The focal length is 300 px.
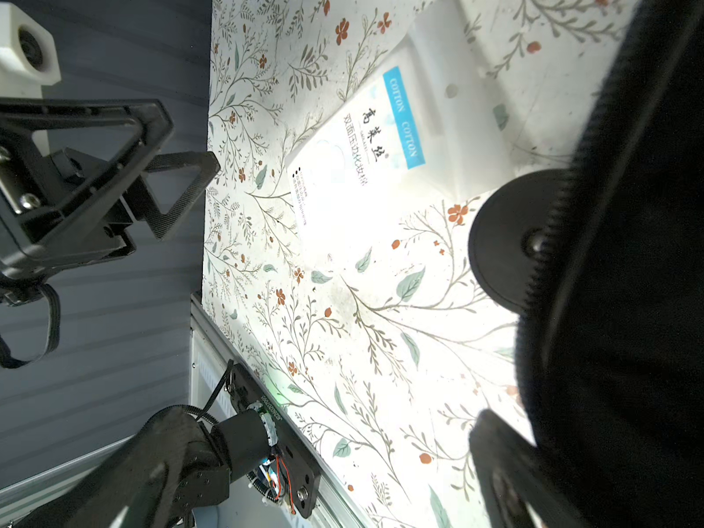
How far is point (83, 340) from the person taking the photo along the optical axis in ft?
1.50

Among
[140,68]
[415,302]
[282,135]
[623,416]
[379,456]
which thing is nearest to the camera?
[623,416]

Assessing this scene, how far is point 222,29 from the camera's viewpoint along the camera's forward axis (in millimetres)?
383

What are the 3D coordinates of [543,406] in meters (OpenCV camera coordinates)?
(0.045, 0.031, 0.074)

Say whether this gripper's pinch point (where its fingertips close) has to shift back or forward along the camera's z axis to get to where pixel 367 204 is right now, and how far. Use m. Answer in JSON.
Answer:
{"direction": "forward", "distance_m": 0.104}

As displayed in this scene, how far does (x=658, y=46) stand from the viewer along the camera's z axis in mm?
54

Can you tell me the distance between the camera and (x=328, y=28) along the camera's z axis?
25.1 cm

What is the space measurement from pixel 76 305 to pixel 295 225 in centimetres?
40.4

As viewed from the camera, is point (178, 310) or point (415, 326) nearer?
point (415, 326)

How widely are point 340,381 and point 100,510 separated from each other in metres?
0.23

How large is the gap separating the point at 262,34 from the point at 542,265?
37.8 centimetres

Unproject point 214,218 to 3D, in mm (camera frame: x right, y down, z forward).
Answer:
(-219, -68, 456)

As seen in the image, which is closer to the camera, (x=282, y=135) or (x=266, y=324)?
(x=282, y=135)

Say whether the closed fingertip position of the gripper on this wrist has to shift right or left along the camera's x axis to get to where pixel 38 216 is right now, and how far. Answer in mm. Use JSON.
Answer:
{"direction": "left", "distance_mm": 123}

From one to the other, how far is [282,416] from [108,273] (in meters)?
0.36

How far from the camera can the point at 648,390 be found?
83 millimetres

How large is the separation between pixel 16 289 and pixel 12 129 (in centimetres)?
10.0

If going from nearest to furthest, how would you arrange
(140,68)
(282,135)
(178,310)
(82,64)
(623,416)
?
(623,416) < (282,135) < (82,64) < (140,68) < (178,310)

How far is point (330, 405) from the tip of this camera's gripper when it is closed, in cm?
21.7

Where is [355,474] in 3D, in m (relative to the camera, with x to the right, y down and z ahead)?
(0.002, 0.183, 0.279)

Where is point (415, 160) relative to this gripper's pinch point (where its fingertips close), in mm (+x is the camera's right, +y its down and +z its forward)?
(44, -105, 78)

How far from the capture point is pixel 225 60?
385mm

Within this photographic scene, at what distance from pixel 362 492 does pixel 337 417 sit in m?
0.06

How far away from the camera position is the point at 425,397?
0.22m

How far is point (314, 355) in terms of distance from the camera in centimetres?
30.7

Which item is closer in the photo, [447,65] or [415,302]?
[447,65]

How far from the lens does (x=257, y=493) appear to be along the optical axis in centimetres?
42.7
